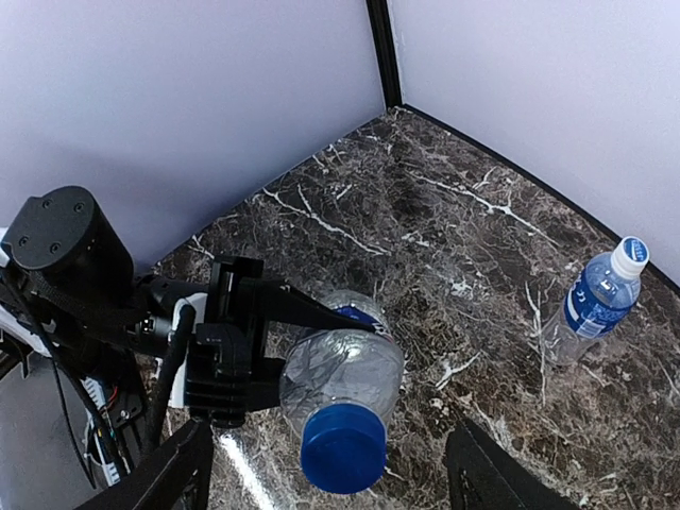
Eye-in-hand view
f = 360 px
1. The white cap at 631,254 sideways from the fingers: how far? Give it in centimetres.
Right 24.3 centimetres.
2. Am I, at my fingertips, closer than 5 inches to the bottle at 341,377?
Yep.
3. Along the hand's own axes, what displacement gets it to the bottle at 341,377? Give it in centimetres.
Right 0.5 centimetres / down 4.0 centimetres / forward 6.7 centimetres.
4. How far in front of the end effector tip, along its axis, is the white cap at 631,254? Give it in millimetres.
Approximately 142 millimetres.
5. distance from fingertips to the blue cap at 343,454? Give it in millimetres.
Approximately 24 millimetres.
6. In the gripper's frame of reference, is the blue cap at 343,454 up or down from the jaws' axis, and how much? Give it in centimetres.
Down 2.1 centimetres.
